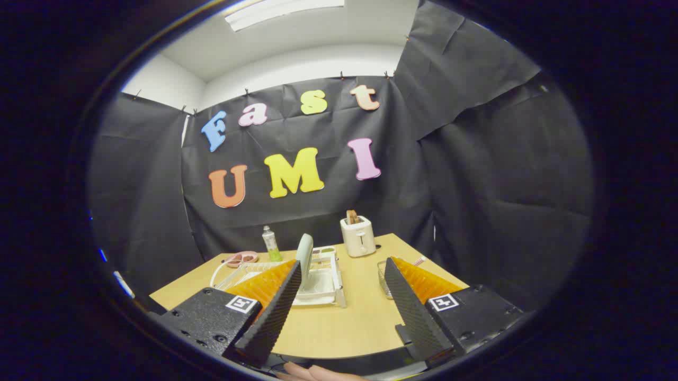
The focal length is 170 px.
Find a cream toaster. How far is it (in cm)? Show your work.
Position in the image: (358, 236)
Edges: (343, 239), (373, 233)
Apparent span = sqrt((373 - 343)^2 + (239 - 233)^2) = 31 px
Physical span ≈ 12.9 cm
Distance = focal length * physical span / apparent span = 170 * 12.9 / 31 = 70.7 cm
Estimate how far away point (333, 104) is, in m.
1.083
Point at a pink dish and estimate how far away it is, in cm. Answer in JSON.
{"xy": [241, 259], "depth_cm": 77.5}
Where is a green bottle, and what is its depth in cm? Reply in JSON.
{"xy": [271, 243], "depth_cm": 73.7}
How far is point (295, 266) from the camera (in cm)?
12.8
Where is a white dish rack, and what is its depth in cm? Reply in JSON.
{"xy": [323, 283], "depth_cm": 50.1}
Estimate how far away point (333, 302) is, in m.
0.372
